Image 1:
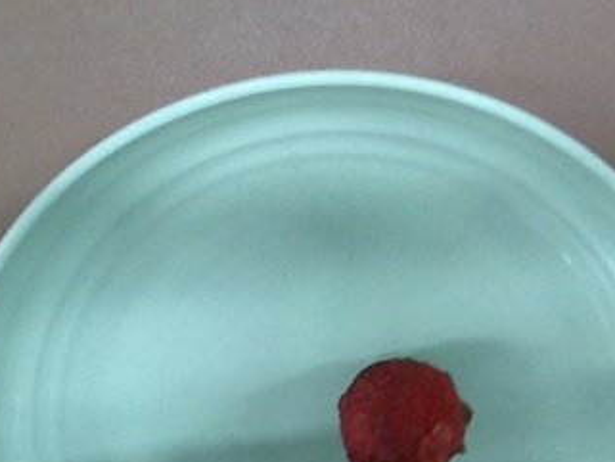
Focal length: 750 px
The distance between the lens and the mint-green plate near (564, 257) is 188 mm.
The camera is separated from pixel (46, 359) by 197 mm.
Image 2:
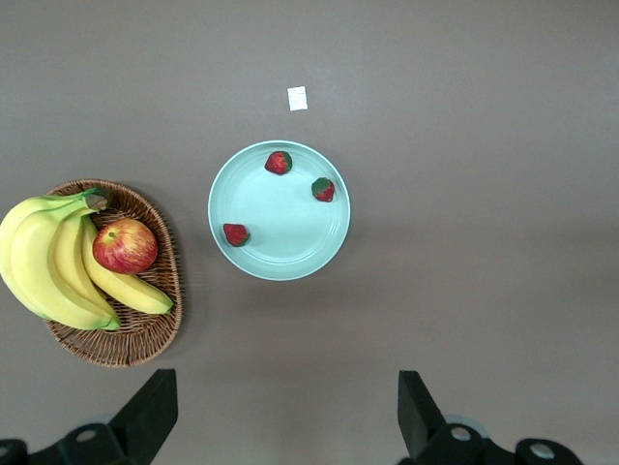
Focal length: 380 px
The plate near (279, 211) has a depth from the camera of 543 mm.
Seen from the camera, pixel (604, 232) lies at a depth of 562 mm.
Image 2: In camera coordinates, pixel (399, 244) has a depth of 561 mm.
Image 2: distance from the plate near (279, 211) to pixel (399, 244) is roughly 184 mm
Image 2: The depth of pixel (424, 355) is 599 mm.
